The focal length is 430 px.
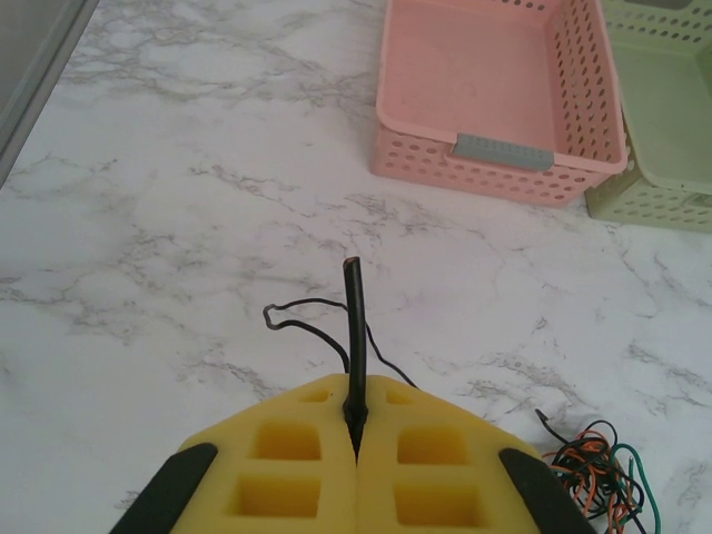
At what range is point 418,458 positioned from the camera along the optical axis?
74mm

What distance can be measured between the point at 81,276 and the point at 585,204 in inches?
18.05

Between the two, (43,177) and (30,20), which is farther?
(30,20)

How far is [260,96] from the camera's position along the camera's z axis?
428 mm

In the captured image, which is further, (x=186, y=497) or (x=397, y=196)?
(x=397, y=196)

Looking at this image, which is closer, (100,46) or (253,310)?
(253,310)

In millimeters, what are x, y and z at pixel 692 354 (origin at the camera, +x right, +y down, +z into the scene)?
(300, 78, 380)

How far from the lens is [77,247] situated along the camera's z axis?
341 mm

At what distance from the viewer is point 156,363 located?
1.032 feet

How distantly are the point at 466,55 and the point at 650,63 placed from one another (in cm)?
24.2

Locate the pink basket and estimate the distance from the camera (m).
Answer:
(490,100), 0.466 m

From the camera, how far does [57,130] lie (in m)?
0.380

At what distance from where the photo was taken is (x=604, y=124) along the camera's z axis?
1.254ft

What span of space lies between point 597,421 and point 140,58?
0.530 meters

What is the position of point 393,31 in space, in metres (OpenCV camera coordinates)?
(0.044, -0.265, 0.487)

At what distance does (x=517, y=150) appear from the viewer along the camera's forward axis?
0.339 m

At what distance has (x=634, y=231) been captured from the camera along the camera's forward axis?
1.398ft

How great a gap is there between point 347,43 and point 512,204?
0.251 metres

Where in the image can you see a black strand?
(354,323)
